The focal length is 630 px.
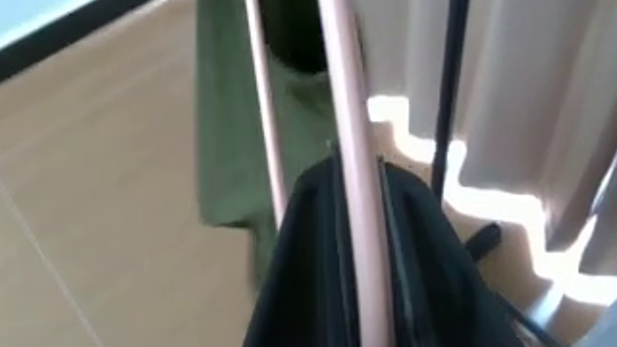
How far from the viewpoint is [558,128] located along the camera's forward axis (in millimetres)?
952

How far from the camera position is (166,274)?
1295 millimetres

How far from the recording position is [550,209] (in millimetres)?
1041

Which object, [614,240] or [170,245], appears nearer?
[614,240]

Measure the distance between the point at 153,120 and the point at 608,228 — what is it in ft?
3.481

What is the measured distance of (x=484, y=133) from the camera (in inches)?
38.56

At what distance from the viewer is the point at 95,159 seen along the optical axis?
151.4cm

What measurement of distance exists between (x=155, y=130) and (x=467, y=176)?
805mm

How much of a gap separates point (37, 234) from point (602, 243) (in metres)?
1.152

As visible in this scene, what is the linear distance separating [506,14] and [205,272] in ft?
2.578

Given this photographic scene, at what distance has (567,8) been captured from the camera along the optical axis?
2.553ft

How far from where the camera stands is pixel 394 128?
1203 millimetres

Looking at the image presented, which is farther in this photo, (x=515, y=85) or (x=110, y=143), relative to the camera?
(x=110, y=143)

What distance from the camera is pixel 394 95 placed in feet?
3.703

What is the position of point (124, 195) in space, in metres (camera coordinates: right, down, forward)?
(-0.420, 0.052, 1.436)

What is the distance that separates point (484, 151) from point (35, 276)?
960 millimetres

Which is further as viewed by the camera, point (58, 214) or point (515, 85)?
point (58, 214)

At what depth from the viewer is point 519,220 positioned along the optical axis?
1103 millimetres

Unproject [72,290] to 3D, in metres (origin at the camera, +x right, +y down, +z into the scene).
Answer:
(-0.494, 0.244, 1.302)

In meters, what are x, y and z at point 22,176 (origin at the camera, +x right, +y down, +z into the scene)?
(-0.691, 0.008, 1.516)

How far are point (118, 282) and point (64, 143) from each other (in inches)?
17.62
